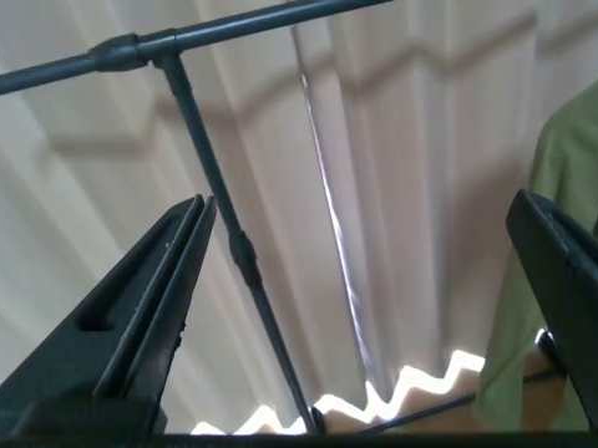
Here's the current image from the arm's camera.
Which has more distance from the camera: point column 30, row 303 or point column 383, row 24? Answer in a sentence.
Point column 30, row 303 is the more distant one.
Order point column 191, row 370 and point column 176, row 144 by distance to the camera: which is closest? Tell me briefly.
Should be point column 176, row 144.
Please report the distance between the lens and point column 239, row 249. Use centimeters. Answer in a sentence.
I'd estimate 61.0cm.
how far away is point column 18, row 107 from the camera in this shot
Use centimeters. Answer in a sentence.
Point column 18, row 107 sits about 62.4cm away.
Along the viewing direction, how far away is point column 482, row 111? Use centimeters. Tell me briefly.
74.9cm or so.
